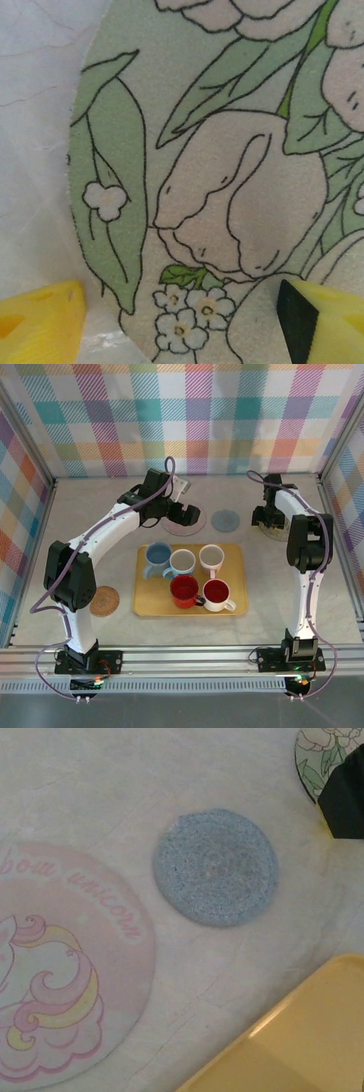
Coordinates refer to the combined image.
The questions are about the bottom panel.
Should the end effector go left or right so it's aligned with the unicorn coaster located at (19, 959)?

Left

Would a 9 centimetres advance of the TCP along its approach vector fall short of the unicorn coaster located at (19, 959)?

Yes

